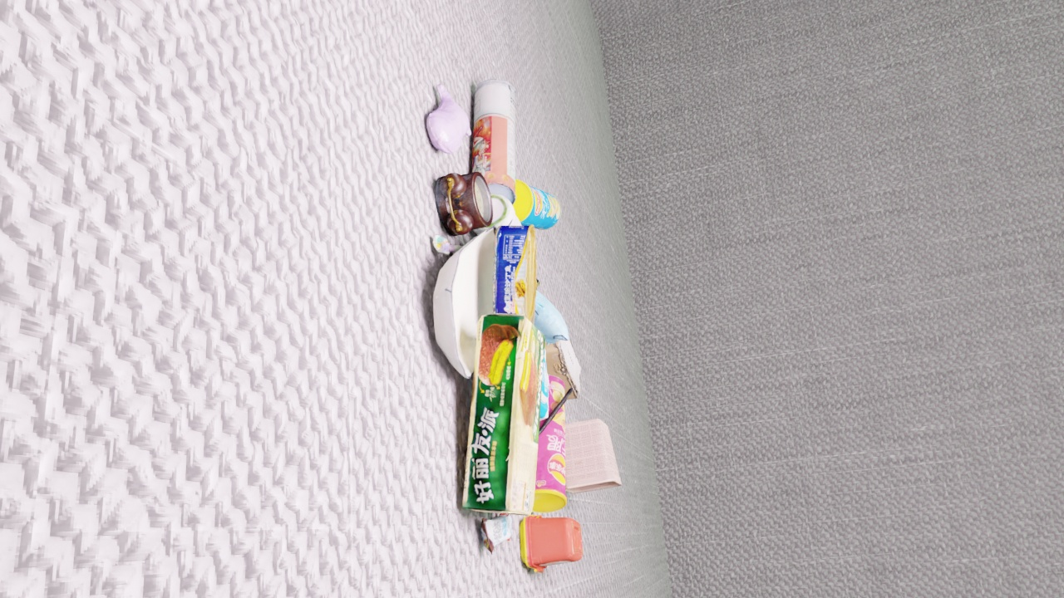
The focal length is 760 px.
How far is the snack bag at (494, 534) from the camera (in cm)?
98.1
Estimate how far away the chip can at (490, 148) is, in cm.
119.3
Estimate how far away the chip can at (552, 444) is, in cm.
120.1
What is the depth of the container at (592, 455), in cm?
132.5
